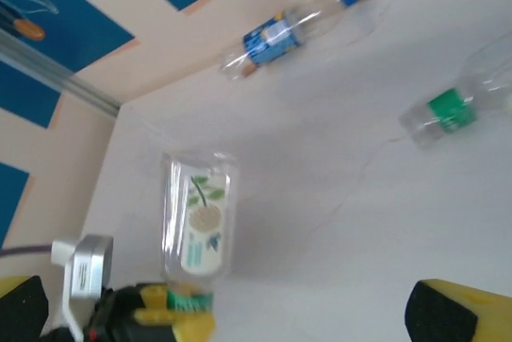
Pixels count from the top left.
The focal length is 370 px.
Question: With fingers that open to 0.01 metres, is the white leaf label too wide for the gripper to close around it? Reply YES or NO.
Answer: YES.

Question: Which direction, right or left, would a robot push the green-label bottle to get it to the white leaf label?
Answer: Left.

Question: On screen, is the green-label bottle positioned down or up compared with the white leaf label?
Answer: Up.

